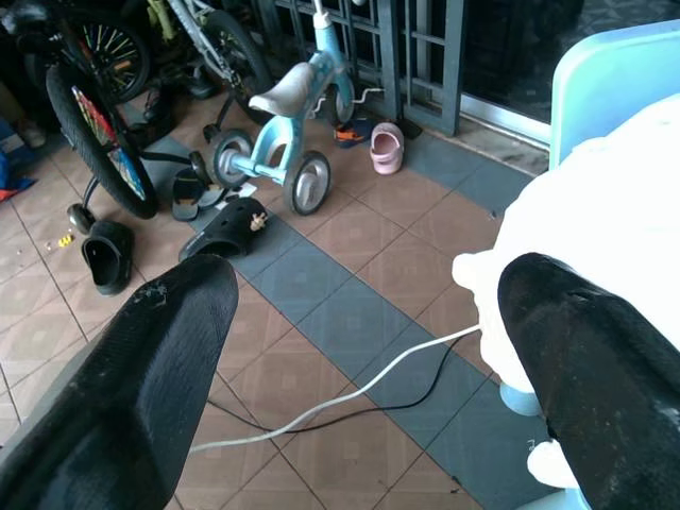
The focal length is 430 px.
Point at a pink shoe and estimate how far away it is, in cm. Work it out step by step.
Pixel: (386, 138)
Edges: (371, 148), (403, 148)
Apparent size = 403 − 371 = 32 px
Real size ≈ 9.2 cm
Depth = focal length × real size ÷ apparent size = 430 × 9.2 ÷ 32 = 123.6 cm
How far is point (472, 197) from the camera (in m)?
1.084
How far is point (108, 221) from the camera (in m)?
1.168
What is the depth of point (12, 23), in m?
1.006
